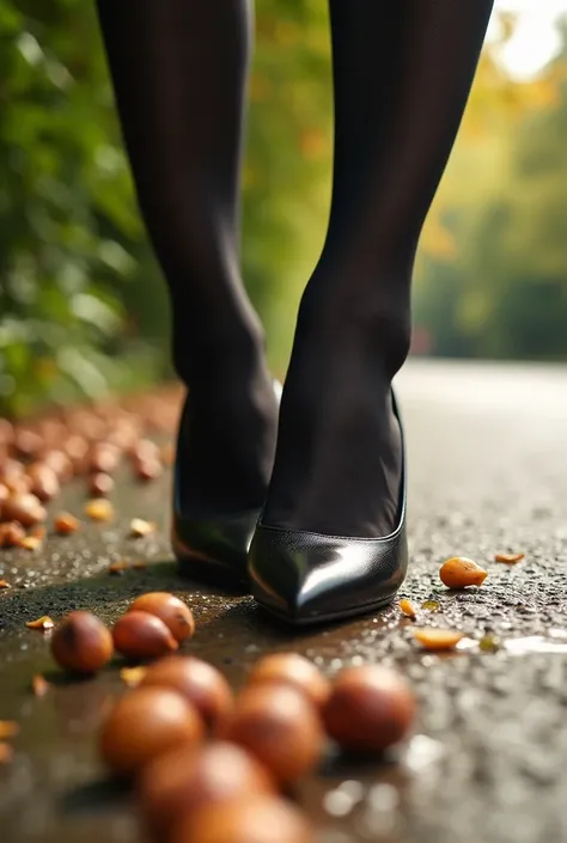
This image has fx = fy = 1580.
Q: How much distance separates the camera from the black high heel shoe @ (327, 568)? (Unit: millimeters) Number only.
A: 746
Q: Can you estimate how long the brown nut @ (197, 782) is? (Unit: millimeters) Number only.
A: 42
